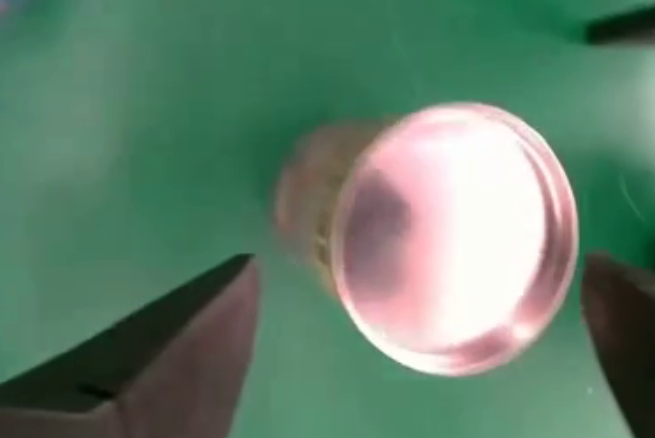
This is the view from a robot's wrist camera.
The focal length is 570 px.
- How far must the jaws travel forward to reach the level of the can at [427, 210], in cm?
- Approximately 3.7 cm.
